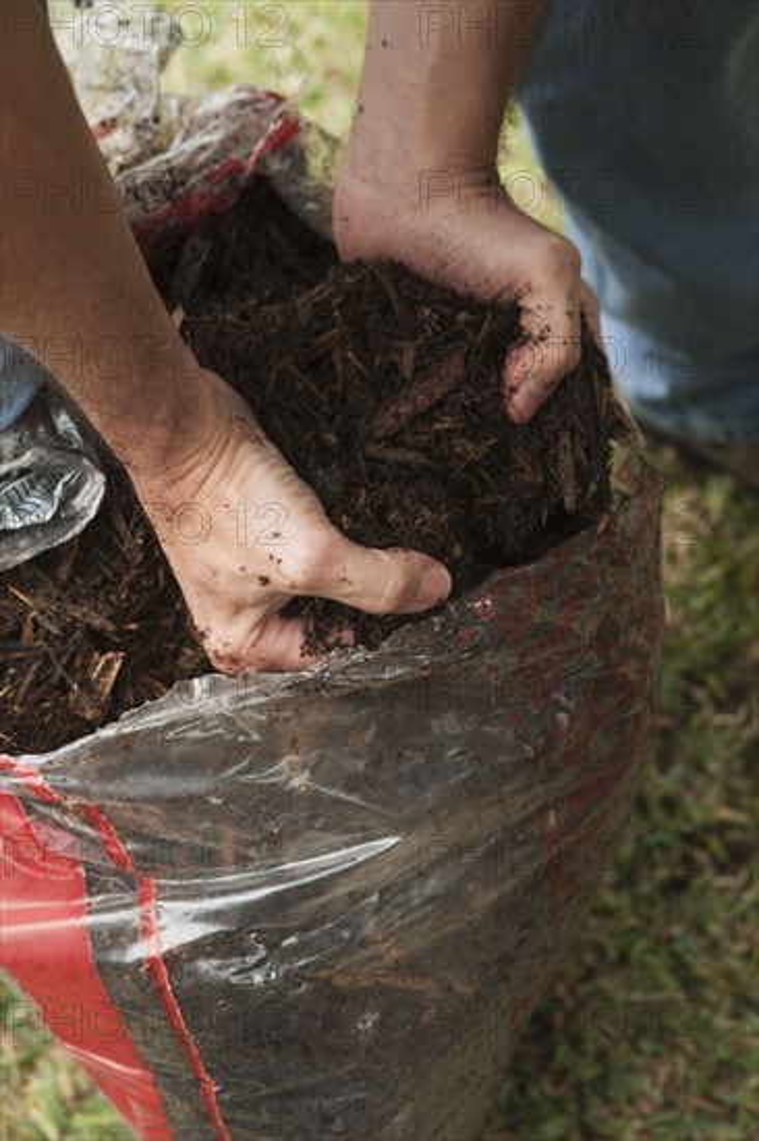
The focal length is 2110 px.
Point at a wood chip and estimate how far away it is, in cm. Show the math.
Pixel: (419, 397)
Opposite edges: (372, 436), (463, 359)
Size in pixels = sqrt((463 - 372)^2 + (436 - 359)^2) = 119 px
True size: about 5.0 cm
Depth = focal length * true size / size in pixels = 2110 * 5.0 / 119 = 88.7 cm
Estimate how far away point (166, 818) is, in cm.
85.9
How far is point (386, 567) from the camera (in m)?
0.837
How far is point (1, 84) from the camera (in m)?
0.700
